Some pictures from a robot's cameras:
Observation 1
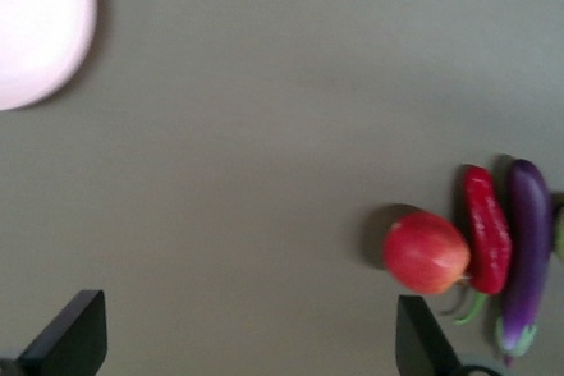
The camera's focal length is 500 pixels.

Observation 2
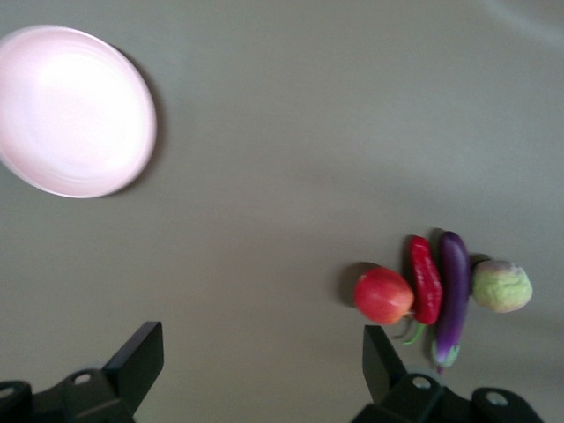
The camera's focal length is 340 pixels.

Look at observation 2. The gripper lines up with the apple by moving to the right.
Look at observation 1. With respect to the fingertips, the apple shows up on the right side of the frame.
